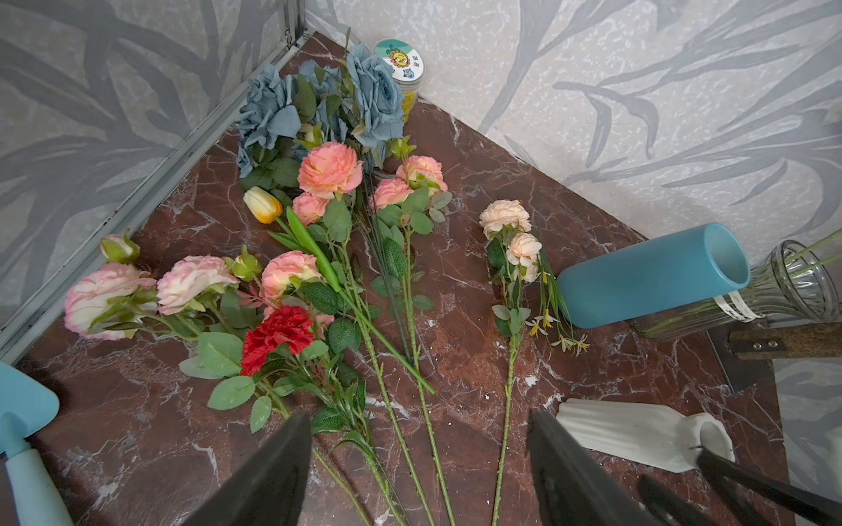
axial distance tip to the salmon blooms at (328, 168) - 26.4 centimetres
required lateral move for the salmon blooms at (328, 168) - Left
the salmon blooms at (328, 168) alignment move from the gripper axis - Left by 9.8 centimetres, then up by 2.9 centimetres
